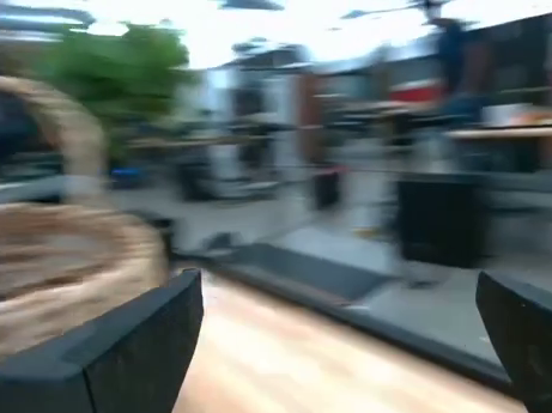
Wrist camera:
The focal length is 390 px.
Measured left/right from the fingertips, the basket at pixel (47, 263) sits 26 cm to the left.
The forward offset of the basket at pixel (47, 263) from the gripper's fingertips along the gripper's axis is 23 cm.
